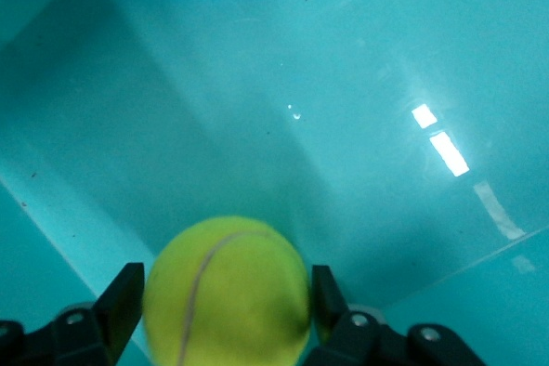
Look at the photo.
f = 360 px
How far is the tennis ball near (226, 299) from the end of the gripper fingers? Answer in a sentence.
It measures 3.9 centimeters.
